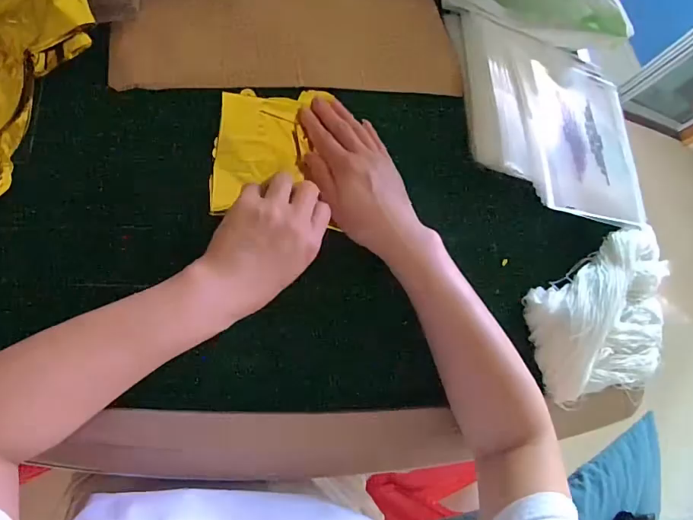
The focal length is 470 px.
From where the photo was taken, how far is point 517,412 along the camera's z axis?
0.342m

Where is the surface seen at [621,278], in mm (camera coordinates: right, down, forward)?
(324, 14, 471)

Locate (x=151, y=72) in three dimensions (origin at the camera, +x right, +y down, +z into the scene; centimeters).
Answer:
(-17.8, -18.7, 39.9)

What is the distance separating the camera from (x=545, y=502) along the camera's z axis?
27.7cm

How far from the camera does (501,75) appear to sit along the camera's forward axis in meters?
0.500

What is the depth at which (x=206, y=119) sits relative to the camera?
0.415 meters

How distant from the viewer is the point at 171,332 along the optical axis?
29.4cm

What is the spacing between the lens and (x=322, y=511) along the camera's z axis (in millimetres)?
317

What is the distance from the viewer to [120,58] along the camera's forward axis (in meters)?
0.394

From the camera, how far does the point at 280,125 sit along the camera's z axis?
16.95 inches

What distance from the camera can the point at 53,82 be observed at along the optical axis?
0.382m

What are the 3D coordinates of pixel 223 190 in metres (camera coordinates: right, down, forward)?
(-0.104, -0.060, 0.391)
